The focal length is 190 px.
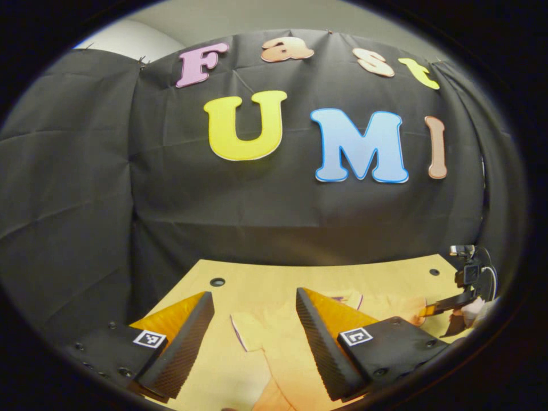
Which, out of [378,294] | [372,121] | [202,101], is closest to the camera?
[378,294]

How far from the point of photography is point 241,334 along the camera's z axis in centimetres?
35.2

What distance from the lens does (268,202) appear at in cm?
73.7

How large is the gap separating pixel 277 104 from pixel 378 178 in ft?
1.885

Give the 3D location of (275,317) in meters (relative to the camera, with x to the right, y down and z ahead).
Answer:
(0.014, 0.361, 0.429)

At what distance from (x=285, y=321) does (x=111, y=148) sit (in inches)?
48.85

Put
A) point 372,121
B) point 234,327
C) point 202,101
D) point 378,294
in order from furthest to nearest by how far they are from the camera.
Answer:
point 202,101 → point 372,121 → point 378,294 → point 234,327

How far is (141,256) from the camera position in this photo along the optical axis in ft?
2.629

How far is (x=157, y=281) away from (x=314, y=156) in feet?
3.621

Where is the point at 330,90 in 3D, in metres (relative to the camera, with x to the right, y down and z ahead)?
(0.288, -0.620, 0.681)

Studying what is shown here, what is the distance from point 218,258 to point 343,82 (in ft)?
3.798

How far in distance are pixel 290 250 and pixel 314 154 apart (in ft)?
1.506

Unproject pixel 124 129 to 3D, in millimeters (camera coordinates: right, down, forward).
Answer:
(-928, -566, 774)

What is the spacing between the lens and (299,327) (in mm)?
385

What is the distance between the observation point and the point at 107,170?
0.652 meters

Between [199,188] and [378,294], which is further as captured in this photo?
[199,188]

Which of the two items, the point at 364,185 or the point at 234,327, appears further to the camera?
the point at 364,185

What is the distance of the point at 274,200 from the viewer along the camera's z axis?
73.6 cm

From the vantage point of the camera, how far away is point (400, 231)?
671 mm

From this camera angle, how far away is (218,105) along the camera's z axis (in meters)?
0.749

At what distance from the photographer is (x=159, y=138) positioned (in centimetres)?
78.4

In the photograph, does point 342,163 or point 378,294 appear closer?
point 378,294

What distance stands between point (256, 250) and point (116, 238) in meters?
0.741
